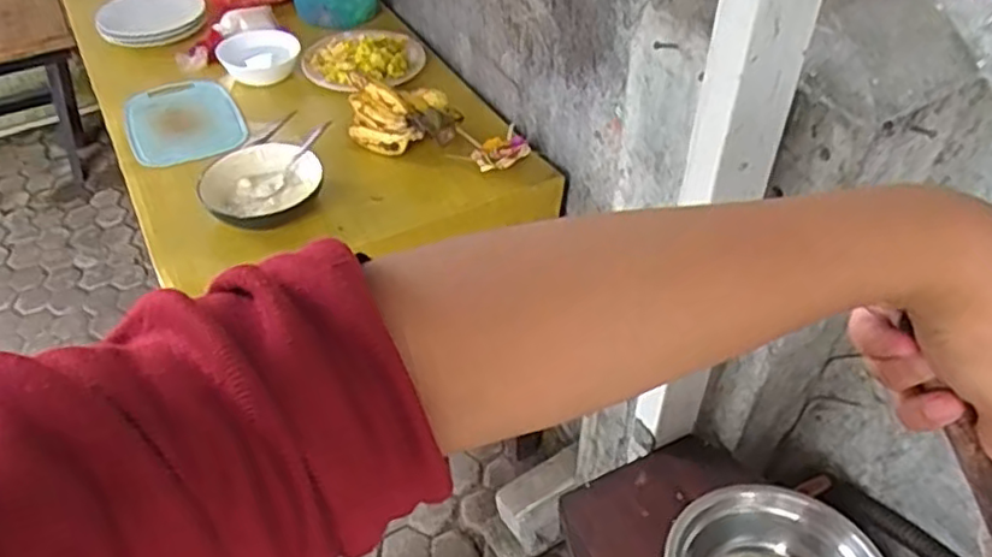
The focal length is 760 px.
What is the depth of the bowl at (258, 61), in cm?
136.9
